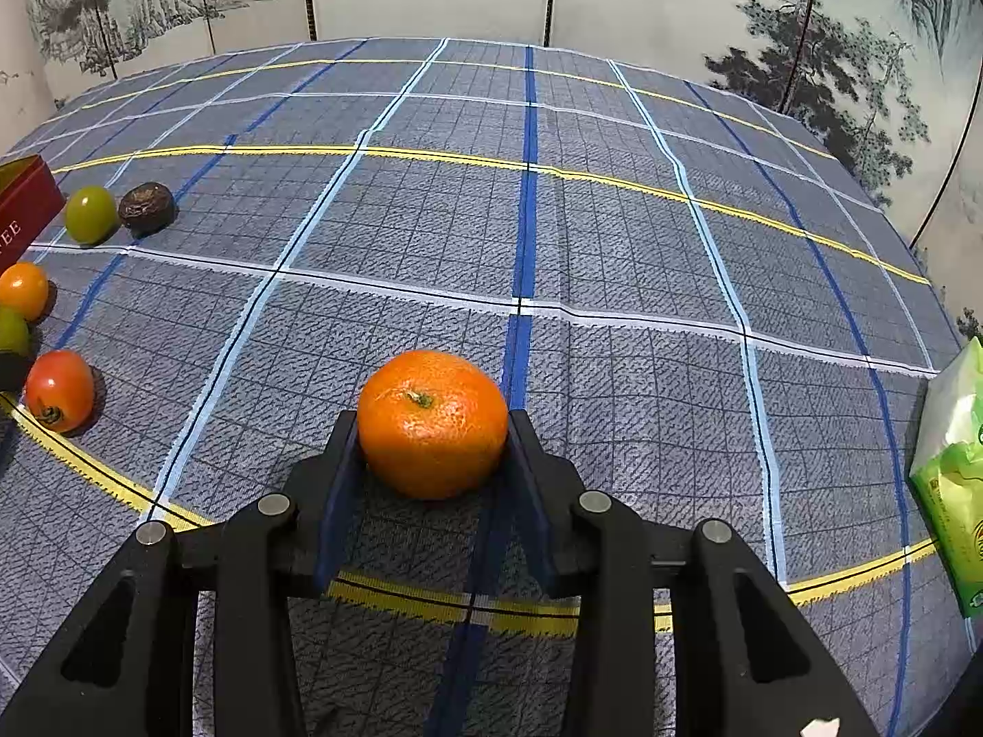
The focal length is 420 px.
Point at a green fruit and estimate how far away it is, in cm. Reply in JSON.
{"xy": [92, 211], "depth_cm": 18.4}
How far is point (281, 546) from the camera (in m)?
0.07
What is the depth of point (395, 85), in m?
0.33
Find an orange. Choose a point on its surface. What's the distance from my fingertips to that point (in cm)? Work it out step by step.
Where the fingertips would meet: pixel (433, 432), depth ~ 12.9 cm
Orange: pixel (432, 415), depth ~ 9.9 cm
Forward = object depth - fingertip depth = 9.9 - 12.9 = -3.0 cm
Right of the fingertips ~ -0.1 cm
Down from the fingertips ~ -1.3 cm
Total distance = sqrt(forward**2 + right**2 + down**2) = sqrt((-3.0)**2 + (-0.1)**2 + (-1.3)**2) = 3.3 cm
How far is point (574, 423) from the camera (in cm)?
12.8
